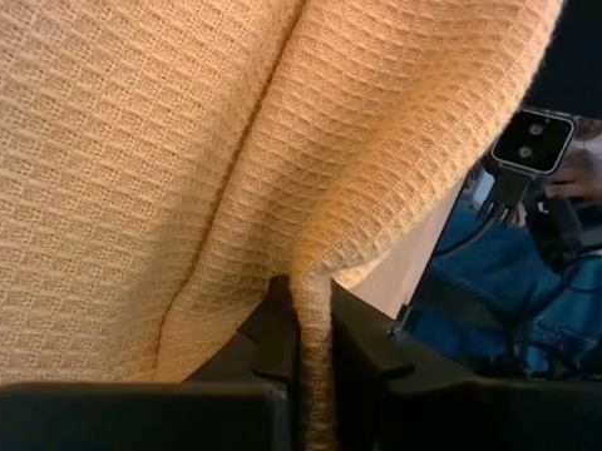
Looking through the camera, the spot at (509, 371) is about 757 mm away.
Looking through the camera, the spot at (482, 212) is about 323 mm away.
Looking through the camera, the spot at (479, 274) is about 820 mm away.
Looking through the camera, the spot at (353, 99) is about 105 mm away.
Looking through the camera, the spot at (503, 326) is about 785 mm away.
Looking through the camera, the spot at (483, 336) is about 790 mm away.
